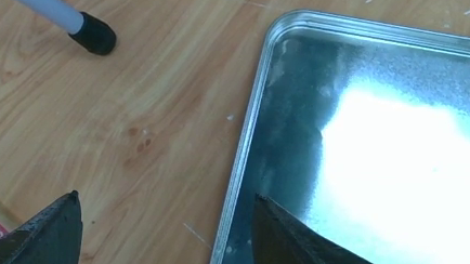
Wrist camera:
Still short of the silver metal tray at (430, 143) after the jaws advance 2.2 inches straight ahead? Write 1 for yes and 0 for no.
1

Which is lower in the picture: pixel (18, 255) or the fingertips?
pixel (18, 255)

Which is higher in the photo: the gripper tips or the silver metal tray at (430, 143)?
the silver metal tray at (430, 143)

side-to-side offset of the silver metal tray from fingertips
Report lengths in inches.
right by 5.6

